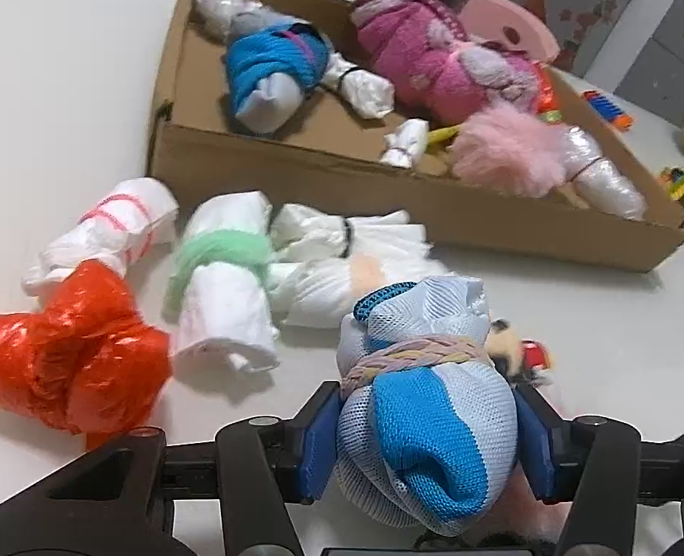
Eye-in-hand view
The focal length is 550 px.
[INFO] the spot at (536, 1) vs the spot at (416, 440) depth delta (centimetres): 127.8
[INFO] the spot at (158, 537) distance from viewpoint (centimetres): 6.7
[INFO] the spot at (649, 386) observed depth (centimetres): 26.0
